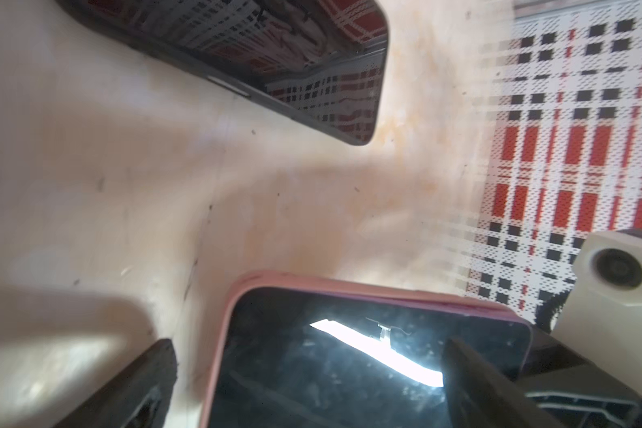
* **the phone at (274, 27) observed depth:** 106 mm
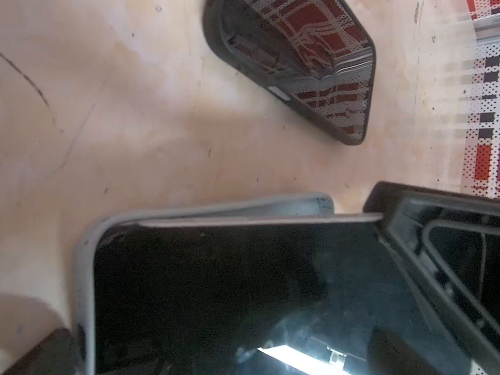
* **the phone at (283, 30) observed depth:** 151 mm
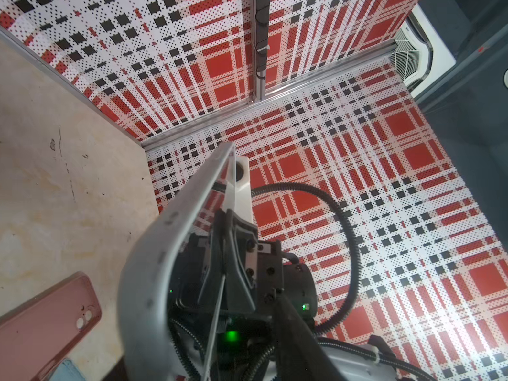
* **the pink case at (24, 343) observed depth:** 242 mm
